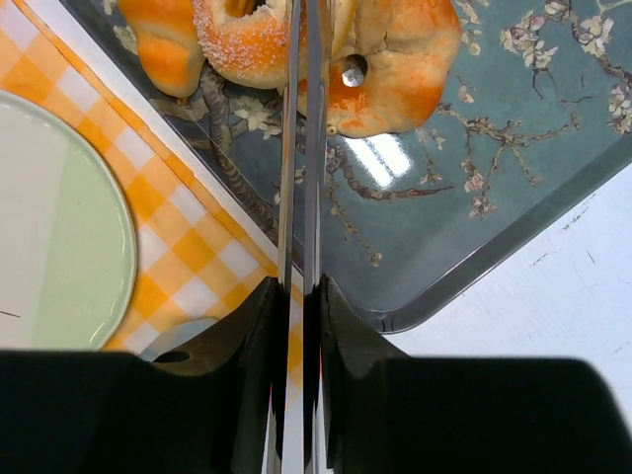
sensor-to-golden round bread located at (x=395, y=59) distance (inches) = 8.7
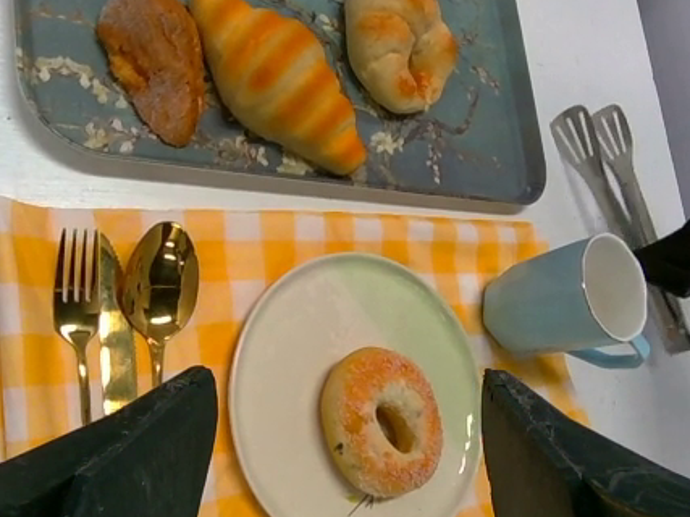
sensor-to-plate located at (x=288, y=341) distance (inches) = 16.2
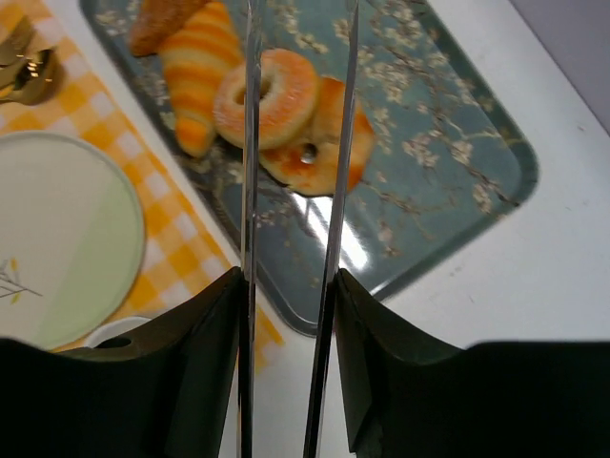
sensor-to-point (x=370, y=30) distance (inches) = 15.6
